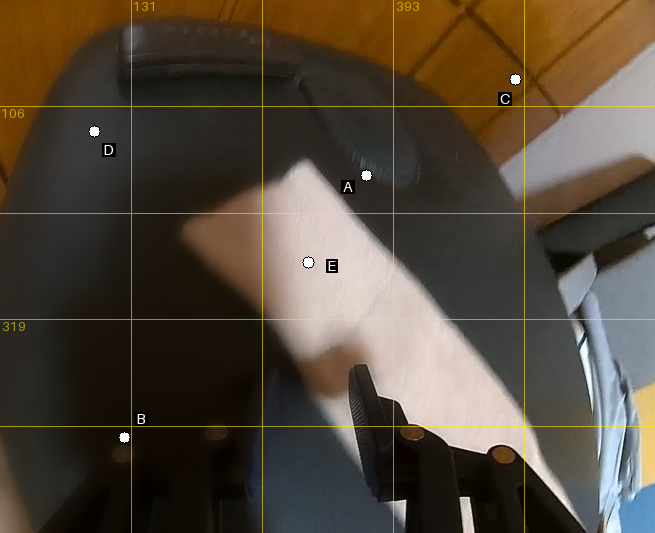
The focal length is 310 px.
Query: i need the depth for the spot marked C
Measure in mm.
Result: Roughly 578 millimeters.
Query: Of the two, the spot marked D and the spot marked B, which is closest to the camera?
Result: The spot marked B.
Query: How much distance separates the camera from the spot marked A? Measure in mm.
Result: Roughly 212 millimeters.
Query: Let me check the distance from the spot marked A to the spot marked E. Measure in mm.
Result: Roughly 96 millimeters.
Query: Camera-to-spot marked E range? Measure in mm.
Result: Roughly 150 millimeters.
